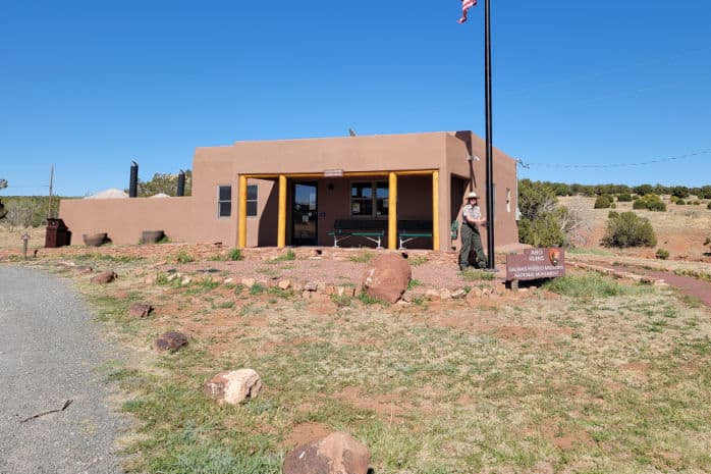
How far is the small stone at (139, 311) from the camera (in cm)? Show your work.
Edges: (128, 310), (153, 310)
Real size ≈ 37.0 cm
Size in pixels = 153 - 128 = 25 px
Focal length ≈ 530 px
Depth = focal length * real size / size in pixels = 530 * 37.0 / 25 = 784.4 cm
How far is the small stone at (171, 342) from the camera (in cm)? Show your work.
Edges: (154, 341), (188, 341)
Real size ≈ 39.3 cm
Size in pixels = 188 - 154 = 34 px
Depth = focal length * real size / size in pixels = 530 * 39.3 / 34 = 612.6 cm
